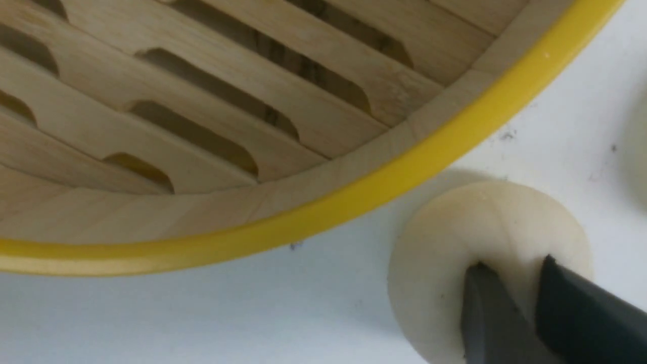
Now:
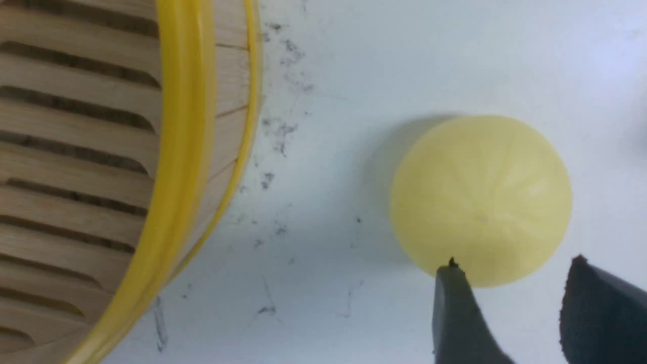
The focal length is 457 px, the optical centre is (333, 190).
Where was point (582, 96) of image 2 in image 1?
out of view
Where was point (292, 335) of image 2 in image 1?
hidden
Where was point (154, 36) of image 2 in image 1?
out of view
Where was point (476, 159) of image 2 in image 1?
out of view
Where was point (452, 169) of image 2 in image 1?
out of view
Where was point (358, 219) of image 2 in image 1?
[617, 153]
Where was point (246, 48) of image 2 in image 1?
out of view
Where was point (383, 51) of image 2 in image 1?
out of view
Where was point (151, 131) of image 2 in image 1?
out of view
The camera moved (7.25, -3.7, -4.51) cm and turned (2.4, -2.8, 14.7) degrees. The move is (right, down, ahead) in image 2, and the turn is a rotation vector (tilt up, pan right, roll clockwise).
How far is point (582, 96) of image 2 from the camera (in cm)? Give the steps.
Match in image 1: out of view, so can't triangulate
Depth ≈ 15.4 cm
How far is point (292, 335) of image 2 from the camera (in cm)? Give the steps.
Match in image 1: hidden, so can't triangulate
Depth ≈ 18.6 cm
